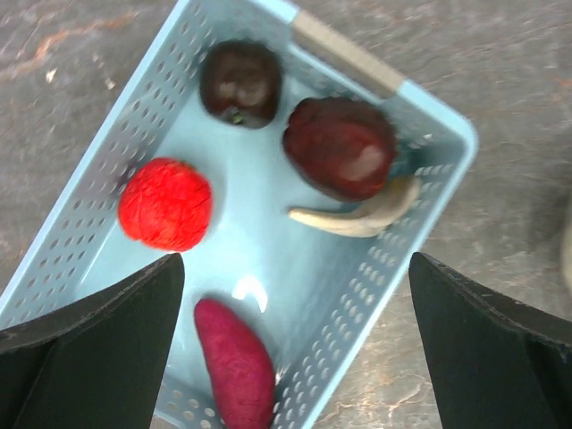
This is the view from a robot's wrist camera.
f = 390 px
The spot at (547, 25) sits 32.6 centimetres from the camera.
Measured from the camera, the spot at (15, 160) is 32.0 centimetres away.
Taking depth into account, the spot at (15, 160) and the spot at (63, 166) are 3.8 centimetres apart.
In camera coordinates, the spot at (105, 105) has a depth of 32.0 centimetres.
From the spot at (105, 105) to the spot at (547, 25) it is 38.4 centimetres.
